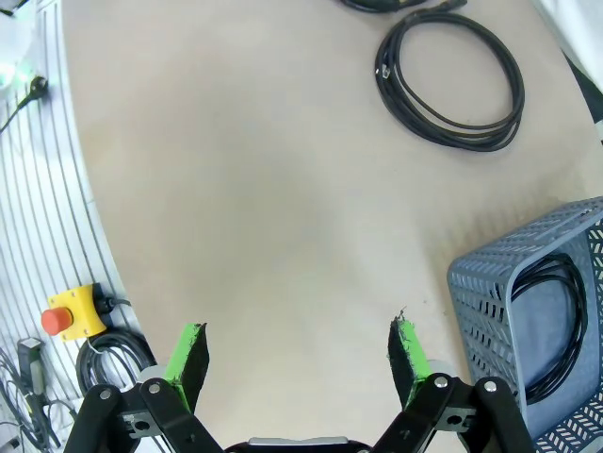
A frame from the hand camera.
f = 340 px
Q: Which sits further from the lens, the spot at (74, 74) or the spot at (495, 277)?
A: For the spot at (495, 277) versus the spot at (74, 74), the deeper object is the spot at (74, 74).
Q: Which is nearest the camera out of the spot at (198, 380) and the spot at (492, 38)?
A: Depth-wise, of the spot at (198, 380) and the spot at (492, 38), the nearer is the spot at (198, 380).
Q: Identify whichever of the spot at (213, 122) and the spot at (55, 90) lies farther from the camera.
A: Between the spot at (213, 122) and the spot at (55, 90), the one lying at greater depth is the spot at (55, 90).
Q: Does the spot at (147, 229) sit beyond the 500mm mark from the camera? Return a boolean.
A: false
